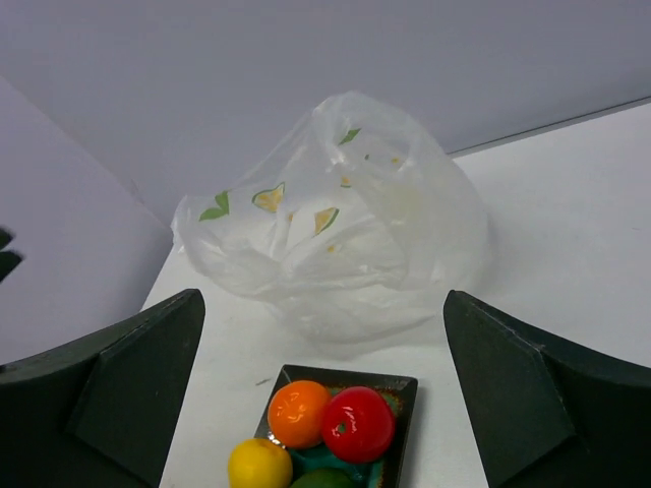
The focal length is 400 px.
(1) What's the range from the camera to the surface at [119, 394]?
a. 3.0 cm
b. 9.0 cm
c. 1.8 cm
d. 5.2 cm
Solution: b
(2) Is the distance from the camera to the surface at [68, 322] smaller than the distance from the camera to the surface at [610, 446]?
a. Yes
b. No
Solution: b
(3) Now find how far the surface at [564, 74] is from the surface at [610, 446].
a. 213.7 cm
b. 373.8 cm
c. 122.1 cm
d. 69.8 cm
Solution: d
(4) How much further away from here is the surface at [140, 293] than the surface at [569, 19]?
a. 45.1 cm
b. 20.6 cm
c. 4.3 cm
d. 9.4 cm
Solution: a
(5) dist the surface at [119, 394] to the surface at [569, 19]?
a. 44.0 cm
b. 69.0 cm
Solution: b
